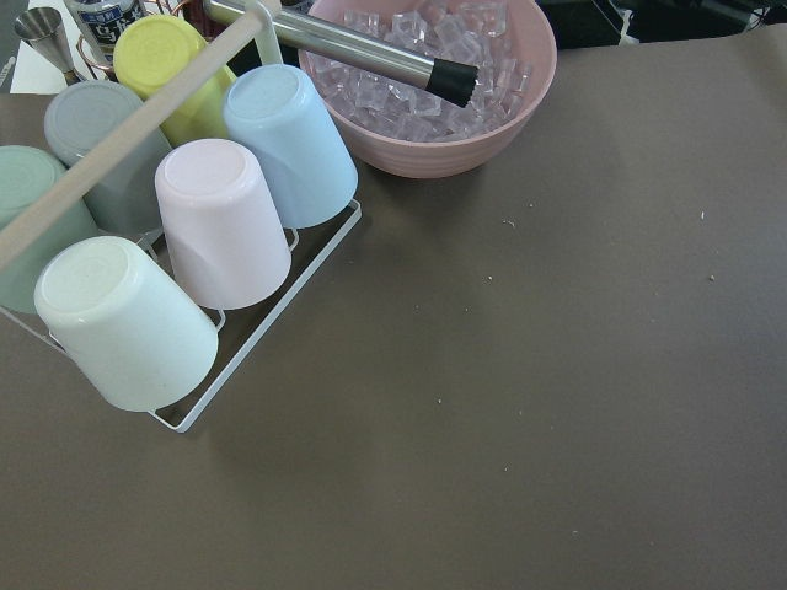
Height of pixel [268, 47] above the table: 152 millimeters
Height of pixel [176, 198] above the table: 167 millimeters
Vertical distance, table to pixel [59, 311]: 168 millimeters
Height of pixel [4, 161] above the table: 164 millimeters
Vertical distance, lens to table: 419 millimeters
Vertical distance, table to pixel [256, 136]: 160 millimeters
